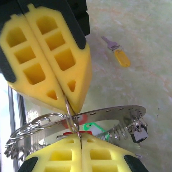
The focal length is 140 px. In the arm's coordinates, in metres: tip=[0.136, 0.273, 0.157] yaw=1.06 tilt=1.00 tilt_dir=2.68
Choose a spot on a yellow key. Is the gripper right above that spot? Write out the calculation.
Yellow key: at (120, 57)
Spot straight below the gripper: (89, 159)
Offset right in the picture ~ 0.080 m
Offset up in the picture ~ 0.195 m
Picture right, in the arm's axes = (cos(yaw), sin(yaw)) = (cos(1.06), sin(1.06)) = (0.489, 0.872)
Picture up, in the arm's axes = (-sin(yaw), cos(yaw)) = (-0.872, 0.489)
Move = offset right * picture right + offset up * picture up = 0.080 * (0.489, 0.872) + 0.195 * (-0.872, 0.489) = (-0.131, 0.165) m
Target = tip + move = (0.136, 0.273) + (-0.131, 0.165) = (0.005, 0.438) m
Distance to move = sqrt((-0.131)**2 + 0.165**2) = 0.211 m
Lined up (within 0.02 m)? 0.211 >= 0.02, so no
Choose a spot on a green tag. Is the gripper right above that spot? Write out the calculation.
Green tag: at (90, 127)
Spot straight below the gripper: (89, 159)
Offset right in the picture ~ 0.004 m
Offset up in the picture ~ 0.048 m
Picture right, in the arm's axes = (cos(yaw), sin(yaw)) = (cos(1.06), sin(1.06)) = (0.489, 0.872)
Picture up, in the arm's axes = (-sin(yaw), cos(yaw)) = (-0.872, 0.489)
Move = offset right * picture right + offset up * picture up = 0.004 * (0.489, 0.872) + 0.048 * (-0.872, 0.489) = (-0.040, 0.027) m
Target = tip + move = (0.136, 0.273) + (-0.040, 0.027) = (0.096, 0.300) m
Distance to move = sqrt((-0.040)**2 + 0.027**2) = 0.048 m
Lined up (within 0.02 m)? 0.048 >= 0.02, so no
